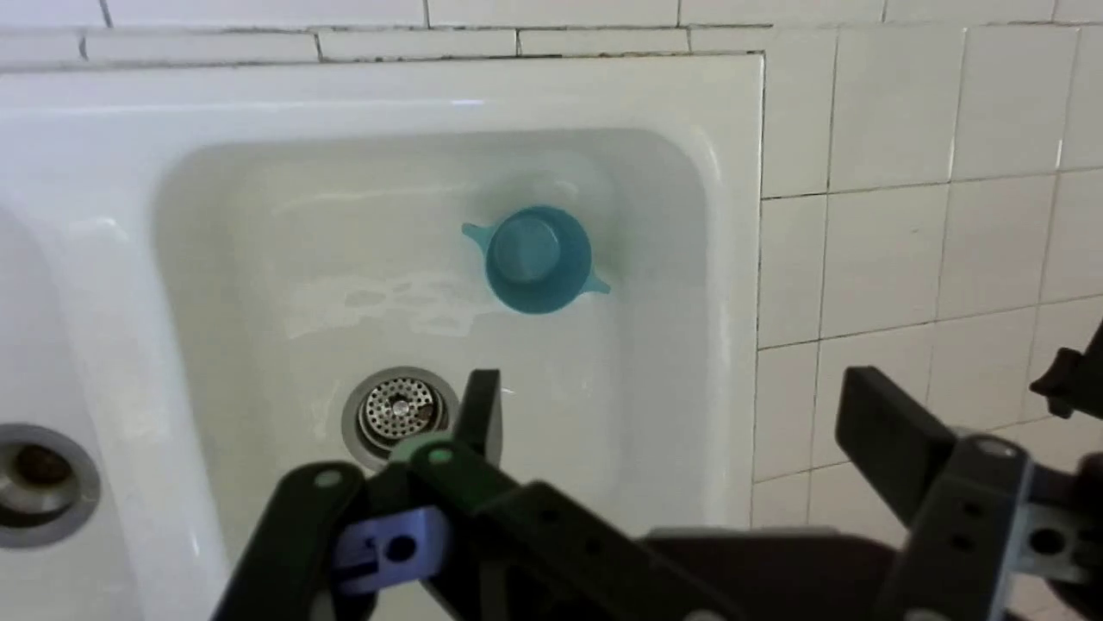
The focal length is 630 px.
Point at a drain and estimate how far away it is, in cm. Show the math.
Position in the image: (400, 404)
Opposite edges: (345, 439), (444, 381)
Span in the image = √((444 - 345)² + (439 - 381)²) = 115 px
Actual span ≈ 10.9 cm
Depth = focal length · actual span / span in the image = 630 · 10.9 / 115 = 59.7 cm
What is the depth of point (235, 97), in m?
0.338
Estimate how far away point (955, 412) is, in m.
0.552
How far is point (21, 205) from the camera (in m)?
0.343
